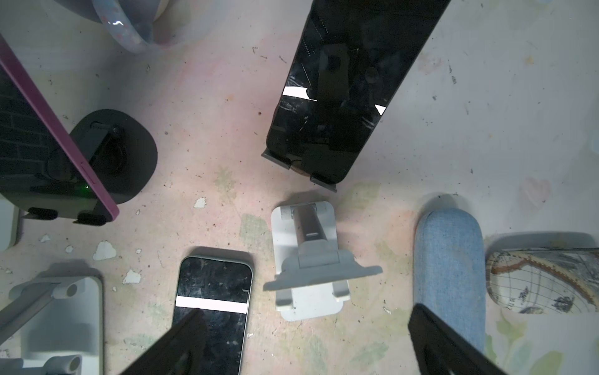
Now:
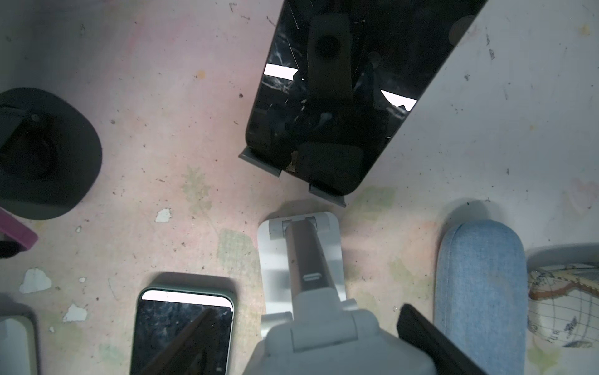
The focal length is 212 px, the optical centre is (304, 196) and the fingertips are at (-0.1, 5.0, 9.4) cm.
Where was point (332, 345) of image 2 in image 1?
[323, 265]
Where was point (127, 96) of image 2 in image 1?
[177, 114]
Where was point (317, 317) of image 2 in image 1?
[314, 252]
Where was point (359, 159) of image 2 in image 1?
[346, 155]
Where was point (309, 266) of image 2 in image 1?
[309, 228]
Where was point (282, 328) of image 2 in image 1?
[292, 257]
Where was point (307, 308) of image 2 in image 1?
[308, 248]
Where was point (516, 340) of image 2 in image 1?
[476, 303]
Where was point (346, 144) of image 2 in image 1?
[337, 143]
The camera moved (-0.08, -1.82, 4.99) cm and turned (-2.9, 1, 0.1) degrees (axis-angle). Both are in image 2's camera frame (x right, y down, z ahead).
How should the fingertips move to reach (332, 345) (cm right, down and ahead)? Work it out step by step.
In image 1: (323, 265)
Lens distortion: small
With the camera's turn undone = (323, 265) rotated by (2.9, -1, -0.1) degrees = (319, 253)
Shift in y = 253 - 345 = -92 px
Pixels from centre = 253 - 196 = 57 px
Depth = (focal length * move down - pixels from centre * move ahead) / shift = (212 * (-1.82) - 57 * 4.99) / (-92) = (-385.84 - 284.43) / (-92) = -670.27 / (-92) = 7.3 cm
Right of the camera ~ 0.9 cm
Down from the camera ~ 4.8 cm
Offset = (right, down, depth) - fingertips = (0.9, 4.8, 7.3) - (-0.1, 5.0, 9.4) = (1.0, -0.2, -2.1) cm
Between the fingers? maybe
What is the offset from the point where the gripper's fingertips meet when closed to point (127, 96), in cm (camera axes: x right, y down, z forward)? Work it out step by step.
In image 1: (177, 114)
Lens distortion: small
With the camera's turn undone = (177, 114) rotated by (2.9, -1, -0.1) degrees = (169, 101)
Shift in x = 169 - 127 = 42 px
Pixels from centre = 169 - 304 = -135 px
Depth = (focal length * move right - pixels from centre * move ahead) / shift = (212 * (-0.08) - (-135) * 4.99) / 42 = (-16.96 - (-673.65)) / 42 = 656.69 / 42 = 15.6 cm
Right of the camera ~ -13.1 cm
Down from the camera ~ -6.9 cm
Offset = (right, down, depth) - fingertips = (-13.1, -6.9, 15.6) - (-0.1, 5.0, 9.4) = (-13.0, -11.9, 6.2) cm
Between the fingers? no
